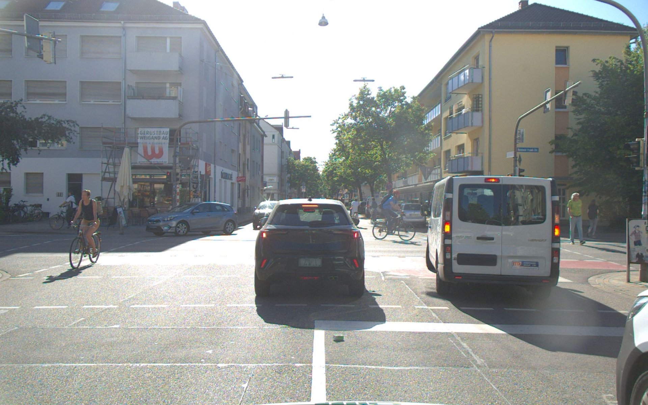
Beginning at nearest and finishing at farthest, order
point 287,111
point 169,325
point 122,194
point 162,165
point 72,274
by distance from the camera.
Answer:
point 169,325 → point 72,274 → point 287,111 → point 122,194 → point 162,165

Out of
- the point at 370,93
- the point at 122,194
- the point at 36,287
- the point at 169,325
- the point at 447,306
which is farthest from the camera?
the point at 370,93

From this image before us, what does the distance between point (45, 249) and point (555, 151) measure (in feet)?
100

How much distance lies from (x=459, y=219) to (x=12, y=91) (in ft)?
116

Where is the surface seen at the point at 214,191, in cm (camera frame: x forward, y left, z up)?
(3995, 839, 55)

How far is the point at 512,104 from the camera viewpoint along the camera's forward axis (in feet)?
117

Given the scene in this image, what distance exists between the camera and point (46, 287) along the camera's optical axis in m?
9.84

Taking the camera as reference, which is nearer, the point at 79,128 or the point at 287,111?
the point at 287,111

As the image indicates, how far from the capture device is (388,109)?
48.6 metres

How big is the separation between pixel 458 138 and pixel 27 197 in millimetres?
30584

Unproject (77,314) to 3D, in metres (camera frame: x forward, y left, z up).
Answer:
(7.33, 3.39, -1.48)

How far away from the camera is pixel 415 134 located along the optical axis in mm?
42263

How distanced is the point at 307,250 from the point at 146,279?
4.21 meters

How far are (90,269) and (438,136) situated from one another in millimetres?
40299

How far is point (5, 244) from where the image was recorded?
1795cm

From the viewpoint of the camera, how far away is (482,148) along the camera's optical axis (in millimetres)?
36189

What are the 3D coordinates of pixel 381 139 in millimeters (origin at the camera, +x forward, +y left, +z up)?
(41569, -3976, 4321)

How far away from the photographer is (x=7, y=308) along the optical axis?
7.84 meters

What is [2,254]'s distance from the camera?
51.1 ft

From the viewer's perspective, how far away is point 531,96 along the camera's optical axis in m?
35.5

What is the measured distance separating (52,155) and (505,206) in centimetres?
3227

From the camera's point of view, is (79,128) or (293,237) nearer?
(293,237)

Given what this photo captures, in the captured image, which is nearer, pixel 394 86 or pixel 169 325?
pixel 169 325
